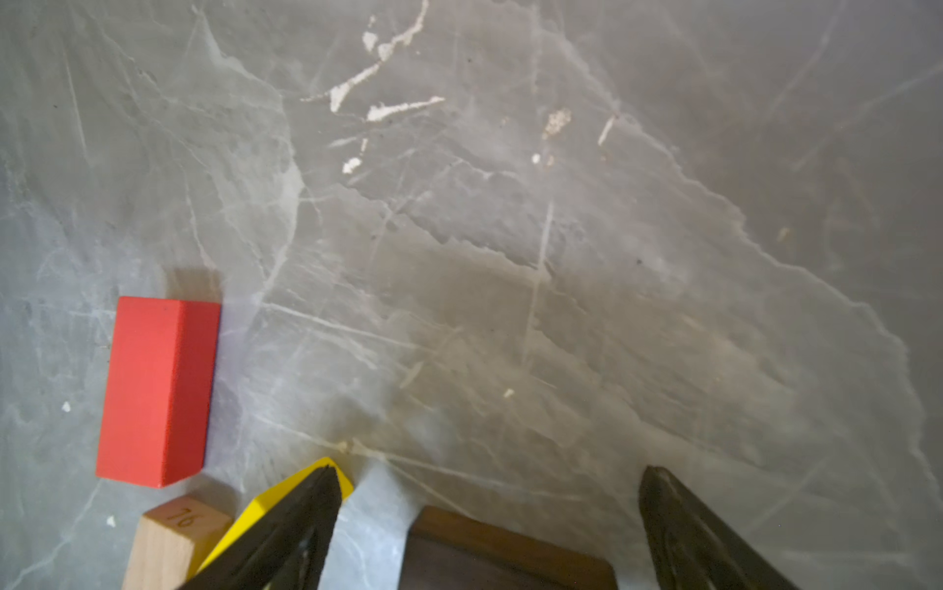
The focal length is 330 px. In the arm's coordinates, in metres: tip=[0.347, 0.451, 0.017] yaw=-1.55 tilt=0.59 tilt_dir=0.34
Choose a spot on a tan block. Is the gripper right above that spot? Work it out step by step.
Tan block: pixel (181, 529)
Spot straight below the gripper: (486, 478)
Error right in the picture ≈ -0.099 m
Error up in the picture ≈ -0.020 m
Picture right, in the arm's axes = (cos(yaw), sin(yaw)) = (cos(-1.55), sin(-1.55)) = (0.021, -1.000)
Picture up, in the arm's axes = (-sin(yaw), cos(yaw)) = (1.000, 0.021)
Move = error right · picture right + error up · picture up = -0.099 · (0.021, -1.000) + (-0.020) · (1.000, 0.021) = (-0.022, 0.099) m
New position = tip + move = (0.347, 0.451) + (-0.022, 0.099) = (0.325, 0.550) m
Length of the move = √((-0.022)² + 0.099²) = 0.101 m
Lined up (within 0.02 m)? 0.101 ≥ 0.02, so no
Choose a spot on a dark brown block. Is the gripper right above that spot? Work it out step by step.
Dark brown block: pixel (463, 554)
Spot straight below the gripper: (486, 478)
Error right in the picture ≈ -0.004 m
Error up in the picture ≈ -0.014 m
Picture right, in the arm's axes = (cos(yaw), sin(yaw)) = (cos(-1.55), sin(-1.55)) = (0.021, -1.000)
Picture up, in the arm's axes = (-sin(yaw), cos(yaw)) = (1.000, 0.021)
Move = error right · picture right + error up · picture up = -0.004 · (0.021, -1.000) + (-0.014) · (1.000, 0.021) = (-0.014, 0.004) m
New position = tip + move = (0.347, 0.451) + (-0.014, 0.004) = (0.333, 0.455) m
Length of the move = √((-0.014)² + 0.004²) = 0.015 m
Lined up (within 0.02 m)? 0.015 < 0.02, so yes
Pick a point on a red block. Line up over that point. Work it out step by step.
Red block: pixel (152, 443)
Spot straight below the gripper: (486, 478)
Error right in the picture ≈ -0.112 m
Error up in the picture ≈ 0.005 m
Picture right, in the arm's axes = (cos(yaw), sin(yaw)) = (cos(-1.55), sin(-1.55)) = (0.021, -1.000)
Picture up, in the arm's axes = (-sin(yaw), cos(yaw)) = (1.000, 0.021)
Move = error right · picture right + error up · picture up = -0.112 · (0.021, -1.000) + 0.005 · (1.000, 0.021) = (0.003, 0.112) m
New position = tip + move = (0.347, 0.451) + (0.003, 0.112) = (0.350, 0.563) m
Length of the move = √(0.003² + 0.112²) = 0.112 m
Lined up before moving (within 0.02 m)? 0.112 ≥ 0.02, so no
